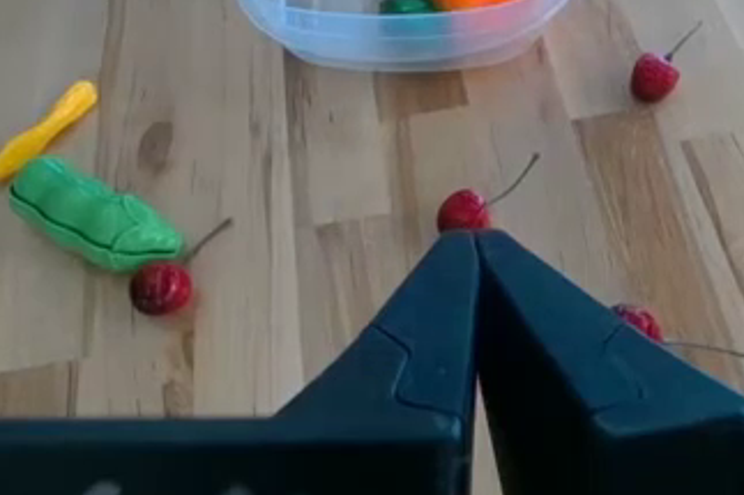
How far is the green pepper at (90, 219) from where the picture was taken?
31.6 centimeters
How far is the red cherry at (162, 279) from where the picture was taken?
31.3 centimeters
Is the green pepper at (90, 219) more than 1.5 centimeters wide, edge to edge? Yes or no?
yes
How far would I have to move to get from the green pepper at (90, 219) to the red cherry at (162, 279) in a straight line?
4.0 centimeters
